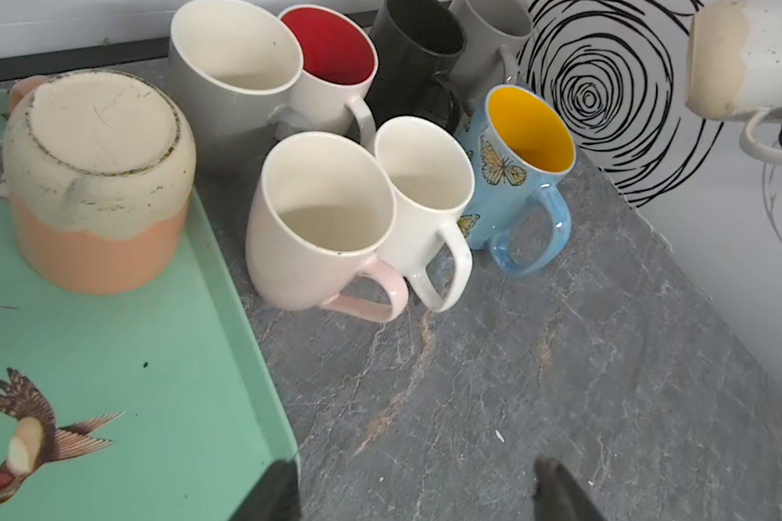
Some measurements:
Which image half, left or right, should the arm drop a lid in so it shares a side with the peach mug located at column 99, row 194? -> left
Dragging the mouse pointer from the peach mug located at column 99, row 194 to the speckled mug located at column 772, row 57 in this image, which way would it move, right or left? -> right
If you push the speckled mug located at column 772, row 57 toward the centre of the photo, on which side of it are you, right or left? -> right
